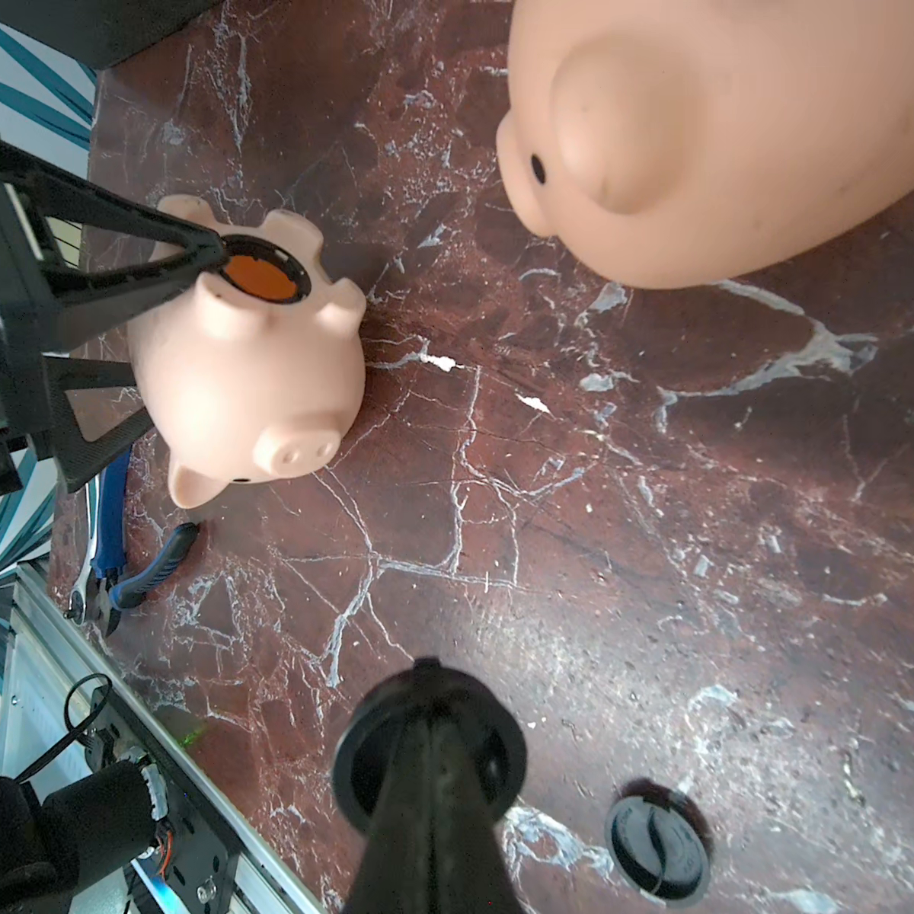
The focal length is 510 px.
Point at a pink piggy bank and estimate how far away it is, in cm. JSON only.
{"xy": [249, 353], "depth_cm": 21.0}
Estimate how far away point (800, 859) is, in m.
0.17
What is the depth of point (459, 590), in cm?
24.6
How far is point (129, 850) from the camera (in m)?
0.36
